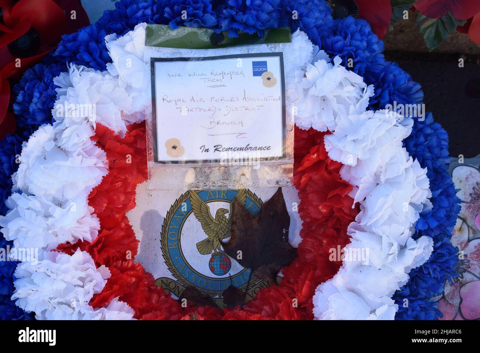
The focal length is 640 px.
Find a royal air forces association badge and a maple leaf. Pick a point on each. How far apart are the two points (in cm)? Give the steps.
Royal air forces association badge: pixel (205, 244), depth ≈ 57.0 cm
Maple leaf: pixel (261, 237), depth ≈ 56.5 cm
Gap in the image plane ≈ 5.0 cm
Depth gap = 57.0 - 56.5 = 0.5 cm
Straight-line distance = √(gap in the image plane² + depth gap²) = √(5.0² + 0.5²) = 5.0 cm
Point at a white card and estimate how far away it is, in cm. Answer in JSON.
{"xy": [218, 108], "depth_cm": 52.0}
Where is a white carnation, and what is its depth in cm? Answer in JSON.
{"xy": [59, 285], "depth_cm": 49.4}
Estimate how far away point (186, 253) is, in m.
0.570
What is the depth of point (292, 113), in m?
0.521
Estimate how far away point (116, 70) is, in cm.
51.5
